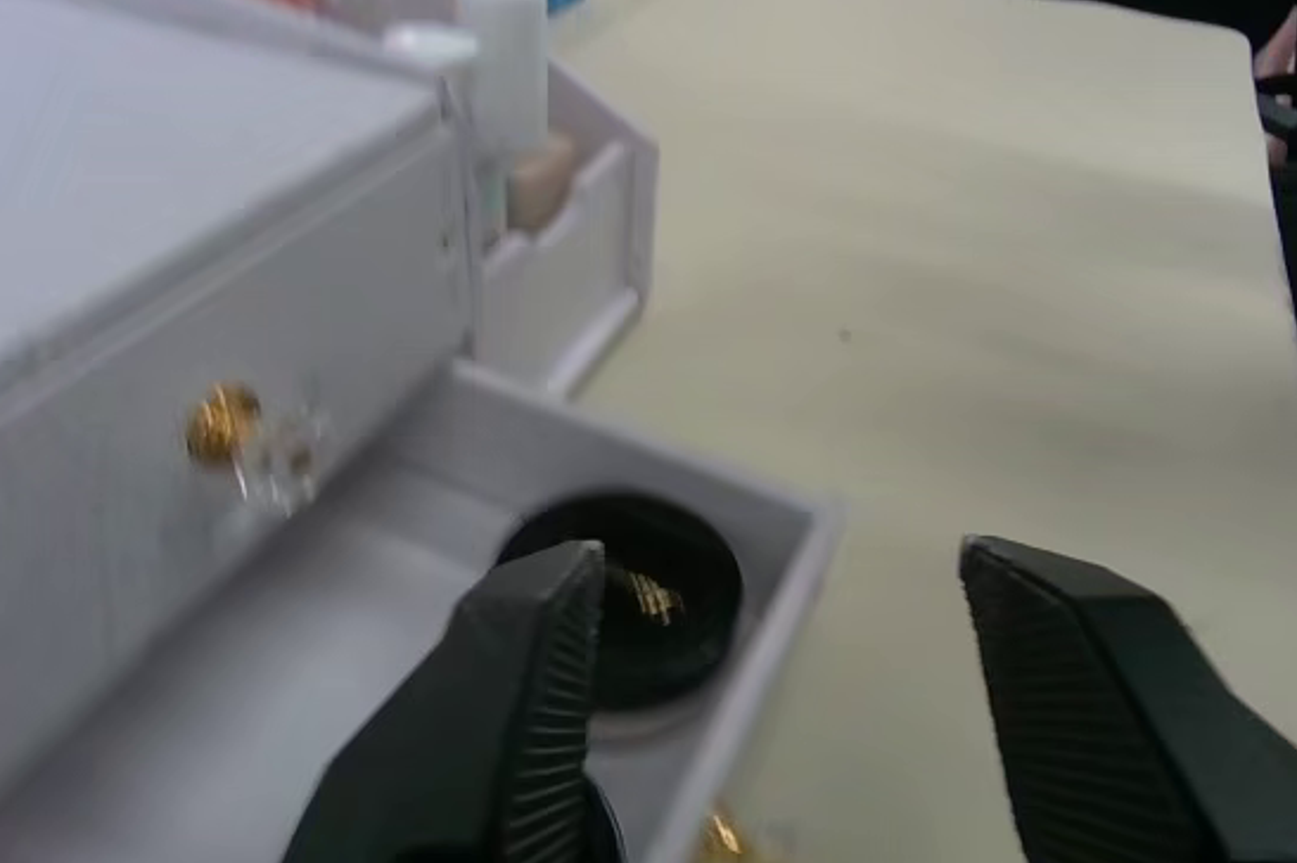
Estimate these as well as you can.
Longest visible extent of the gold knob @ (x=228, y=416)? About 1.4 cm
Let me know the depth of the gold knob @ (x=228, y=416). About 14.8 cm
